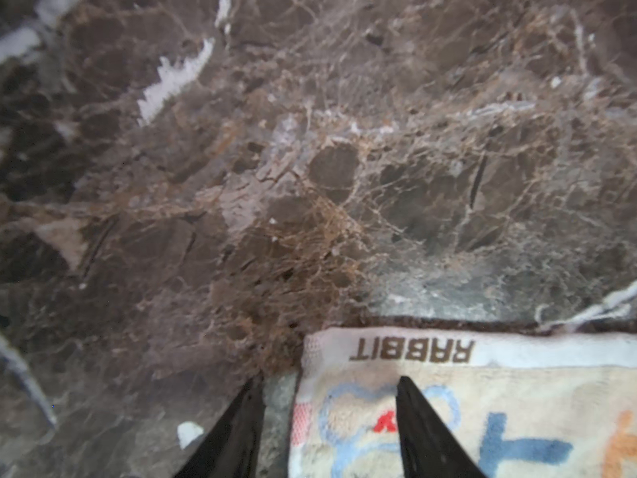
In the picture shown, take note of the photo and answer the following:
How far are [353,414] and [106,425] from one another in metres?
0.088

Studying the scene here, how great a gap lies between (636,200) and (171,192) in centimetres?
16.3

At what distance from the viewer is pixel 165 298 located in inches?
3.54

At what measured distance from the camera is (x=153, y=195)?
0.083 metres

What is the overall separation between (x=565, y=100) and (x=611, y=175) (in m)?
0.032

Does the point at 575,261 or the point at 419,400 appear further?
the point at 575,261

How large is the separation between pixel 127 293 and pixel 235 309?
0.034 metres

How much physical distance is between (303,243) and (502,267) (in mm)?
74

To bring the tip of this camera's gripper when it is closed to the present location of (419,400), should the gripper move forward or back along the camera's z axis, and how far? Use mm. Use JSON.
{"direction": "back", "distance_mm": 17}

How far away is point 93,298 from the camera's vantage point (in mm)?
88

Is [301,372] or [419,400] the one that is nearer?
[419,400]

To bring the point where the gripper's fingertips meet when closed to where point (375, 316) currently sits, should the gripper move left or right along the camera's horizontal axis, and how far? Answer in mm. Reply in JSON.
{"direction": "right", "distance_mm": 18}

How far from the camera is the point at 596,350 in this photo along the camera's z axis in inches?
4.04

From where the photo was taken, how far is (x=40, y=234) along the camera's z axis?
0.083m

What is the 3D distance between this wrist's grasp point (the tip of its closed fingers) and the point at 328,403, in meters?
0.010

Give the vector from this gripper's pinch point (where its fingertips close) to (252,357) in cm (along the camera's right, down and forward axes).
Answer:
(-2.6, -1.1, 0.2)

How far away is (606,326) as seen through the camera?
0.105m

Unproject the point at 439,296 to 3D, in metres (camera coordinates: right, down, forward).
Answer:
(0.045, 0.020, 0.097)

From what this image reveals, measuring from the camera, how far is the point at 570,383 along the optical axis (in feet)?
0.344

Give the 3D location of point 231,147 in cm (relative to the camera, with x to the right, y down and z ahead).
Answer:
(-2.6, -2.6, 8.2)

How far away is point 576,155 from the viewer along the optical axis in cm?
9.0

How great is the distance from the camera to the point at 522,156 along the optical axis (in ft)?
0.290

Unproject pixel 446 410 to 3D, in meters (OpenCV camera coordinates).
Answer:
(0.051, 0.063, 0.104)

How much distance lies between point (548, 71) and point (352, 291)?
3.65 inches
